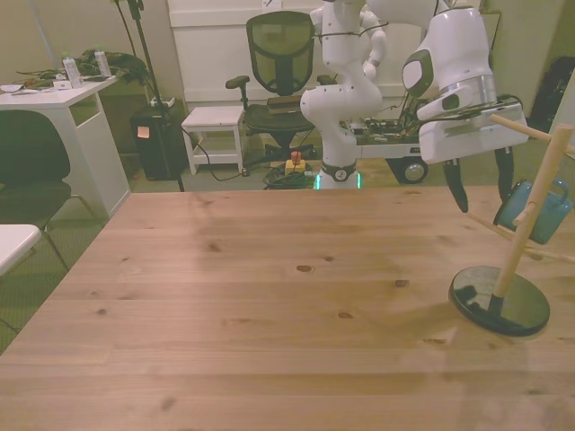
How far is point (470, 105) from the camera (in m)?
0.591
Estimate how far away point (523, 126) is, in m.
0.629
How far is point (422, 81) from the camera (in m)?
0.660
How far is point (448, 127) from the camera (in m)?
0.609
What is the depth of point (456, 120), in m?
0.606
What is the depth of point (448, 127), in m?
0.609
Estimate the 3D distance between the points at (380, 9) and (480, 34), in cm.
26.7
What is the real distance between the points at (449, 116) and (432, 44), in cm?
14.3
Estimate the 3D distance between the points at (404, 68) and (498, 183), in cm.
28.6
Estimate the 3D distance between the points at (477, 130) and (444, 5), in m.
0.319
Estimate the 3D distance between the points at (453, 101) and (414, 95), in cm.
12.8
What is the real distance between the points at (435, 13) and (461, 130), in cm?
31.1
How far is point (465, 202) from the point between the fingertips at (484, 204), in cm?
4.8
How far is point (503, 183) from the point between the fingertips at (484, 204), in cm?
5.1
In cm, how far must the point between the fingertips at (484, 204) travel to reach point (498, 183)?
5.2
